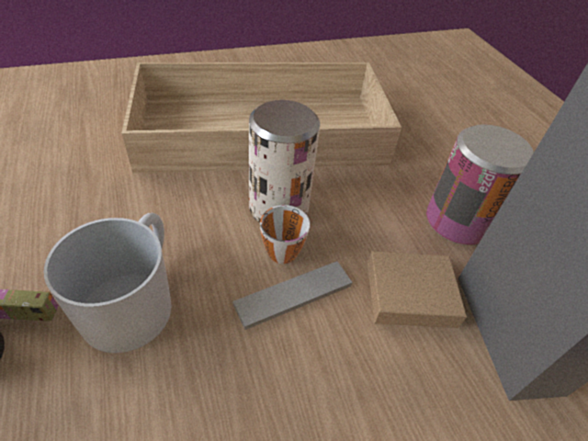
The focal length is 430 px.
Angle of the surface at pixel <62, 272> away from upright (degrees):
1
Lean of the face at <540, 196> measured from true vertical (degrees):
0
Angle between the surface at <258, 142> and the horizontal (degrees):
90
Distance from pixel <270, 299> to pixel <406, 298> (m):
0.124
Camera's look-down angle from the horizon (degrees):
47
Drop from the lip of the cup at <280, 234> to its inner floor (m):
0.043
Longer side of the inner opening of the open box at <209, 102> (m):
0.309
